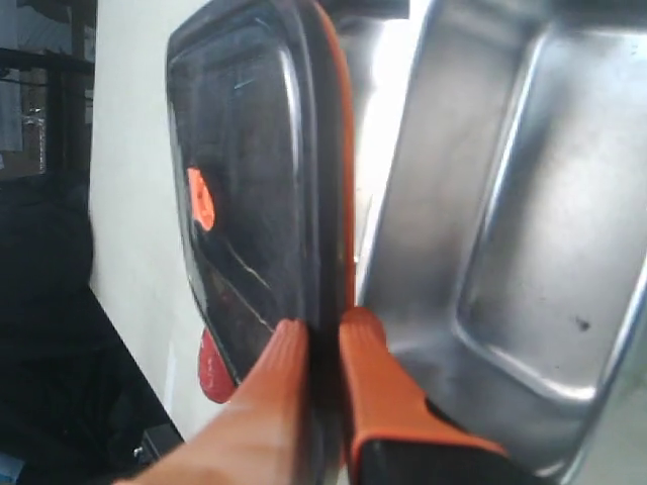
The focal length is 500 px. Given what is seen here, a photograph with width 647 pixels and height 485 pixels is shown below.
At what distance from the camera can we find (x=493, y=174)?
189mm

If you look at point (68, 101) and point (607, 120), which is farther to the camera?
point (68, 101)

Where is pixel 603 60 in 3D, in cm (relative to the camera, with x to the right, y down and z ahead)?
(8.9, -5.1, 15.9)

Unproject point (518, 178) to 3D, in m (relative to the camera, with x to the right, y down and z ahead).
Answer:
(0.071, -0.016, 0.183)

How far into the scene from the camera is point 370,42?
0.25 metres

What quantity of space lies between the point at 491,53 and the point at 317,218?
111 millimetres

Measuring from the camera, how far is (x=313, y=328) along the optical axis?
0.11 metres

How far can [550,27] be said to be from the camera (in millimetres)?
168

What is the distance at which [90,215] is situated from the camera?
736 mm

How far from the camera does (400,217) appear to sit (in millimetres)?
183

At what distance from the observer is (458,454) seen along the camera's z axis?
62 mm

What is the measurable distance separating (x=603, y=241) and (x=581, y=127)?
3.8 centimetres

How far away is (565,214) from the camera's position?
170 millimetres

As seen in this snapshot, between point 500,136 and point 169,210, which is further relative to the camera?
point 169,210

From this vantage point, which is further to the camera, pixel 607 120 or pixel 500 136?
pixel 500 136

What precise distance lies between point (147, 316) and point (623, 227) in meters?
0.47

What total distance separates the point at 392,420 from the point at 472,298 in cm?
14.1
